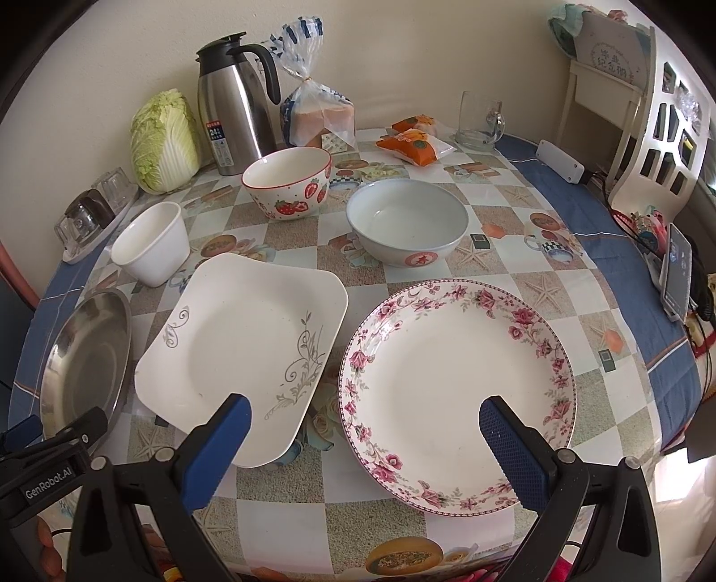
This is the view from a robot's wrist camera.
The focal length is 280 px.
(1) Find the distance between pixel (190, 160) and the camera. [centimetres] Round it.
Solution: 39
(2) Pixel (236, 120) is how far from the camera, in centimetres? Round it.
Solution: 34
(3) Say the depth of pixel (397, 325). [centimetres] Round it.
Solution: 22
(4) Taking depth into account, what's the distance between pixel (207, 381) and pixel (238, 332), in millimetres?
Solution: 52
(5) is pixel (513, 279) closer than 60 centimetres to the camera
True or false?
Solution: true
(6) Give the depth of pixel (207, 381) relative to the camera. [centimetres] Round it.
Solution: 20
